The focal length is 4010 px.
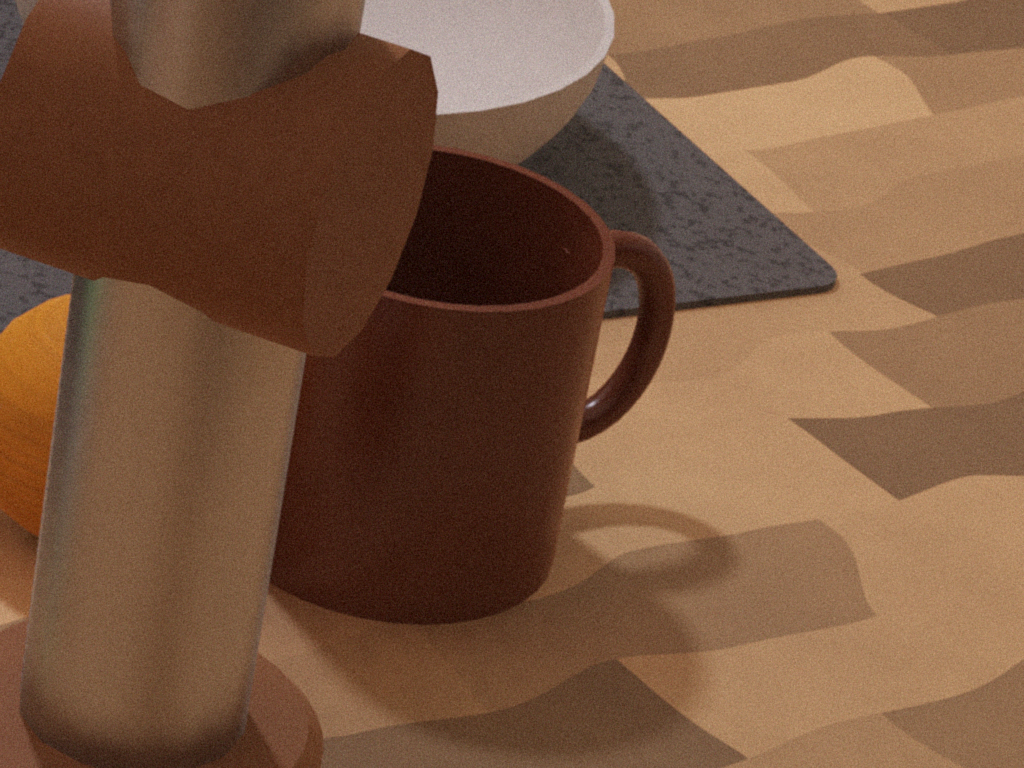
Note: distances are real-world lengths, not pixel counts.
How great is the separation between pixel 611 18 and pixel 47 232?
0.424 meters

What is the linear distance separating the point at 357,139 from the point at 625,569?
28.0cm

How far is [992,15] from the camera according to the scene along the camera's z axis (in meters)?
1.424

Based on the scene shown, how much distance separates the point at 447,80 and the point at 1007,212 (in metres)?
0.185

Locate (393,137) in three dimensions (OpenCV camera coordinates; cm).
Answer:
(-2.4, -5.1, 82.3)

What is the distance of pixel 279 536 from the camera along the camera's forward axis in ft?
3.324

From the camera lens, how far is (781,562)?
1.072m

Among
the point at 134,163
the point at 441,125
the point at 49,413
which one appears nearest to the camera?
the point at 134,163

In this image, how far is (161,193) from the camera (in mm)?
802

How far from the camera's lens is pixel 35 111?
0.807 meters

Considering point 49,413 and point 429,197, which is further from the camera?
point 429,197

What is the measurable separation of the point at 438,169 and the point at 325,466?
0.314 feet

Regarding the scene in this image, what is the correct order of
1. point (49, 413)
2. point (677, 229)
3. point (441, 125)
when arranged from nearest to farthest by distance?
1. point (49, 413)
2. point (441, 125)
3. point (677, 229)

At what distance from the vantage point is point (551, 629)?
1.024 metres

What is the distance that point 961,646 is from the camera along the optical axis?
105.0 cm

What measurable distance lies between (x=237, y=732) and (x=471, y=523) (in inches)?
5.05

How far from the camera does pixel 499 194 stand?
1047mm

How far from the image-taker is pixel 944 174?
1.302m

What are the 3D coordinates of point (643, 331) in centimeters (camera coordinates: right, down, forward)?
(3.5, -1.4, 106.7)

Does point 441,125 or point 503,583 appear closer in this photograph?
point 503,583

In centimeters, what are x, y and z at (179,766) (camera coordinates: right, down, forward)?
(-7.3, 8.4, 88.1)

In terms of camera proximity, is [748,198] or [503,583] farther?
[748,198]

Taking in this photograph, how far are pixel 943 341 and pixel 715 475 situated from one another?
12.4 centimetres
